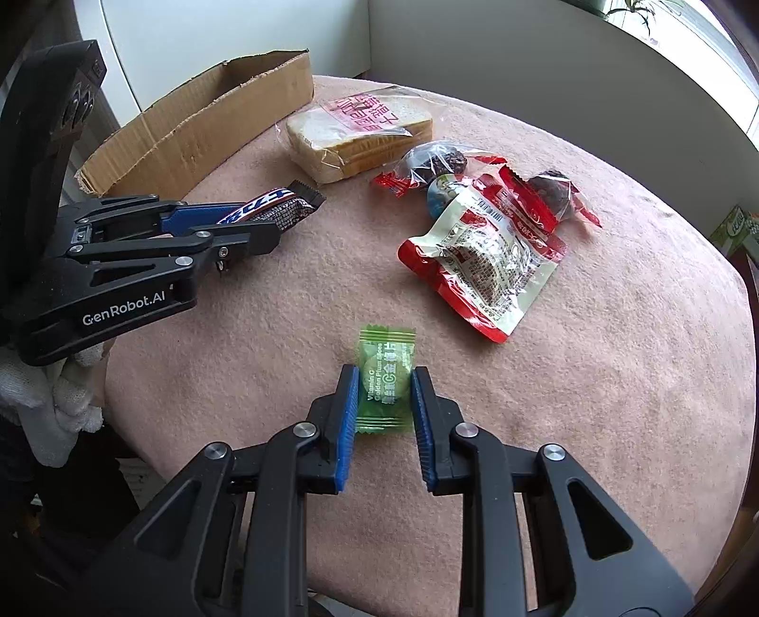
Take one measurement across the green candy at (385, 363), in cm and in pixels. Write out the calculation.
True size ≈ 4.7 cm
Opposite edges: (382, 432), (388, 326)
Size in pixels = √((388 − 382)² + (432 − 326)²) = 106 px
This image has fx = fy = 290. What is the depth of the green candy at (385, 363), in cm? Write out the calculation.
Depth = focal length × true size / size in pixels = 290 × 4.7 / 106 = 12.9 cm
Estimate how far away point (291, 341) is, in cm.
14.2
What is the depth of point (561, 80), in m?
0.429
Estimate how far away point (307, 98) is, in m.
0.267
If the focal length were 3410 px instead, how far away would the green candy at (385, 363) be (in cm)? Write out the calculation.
Depth = focal length × true size / size in pixels = 3410 × 4.7 / 106 = 151.2 cm
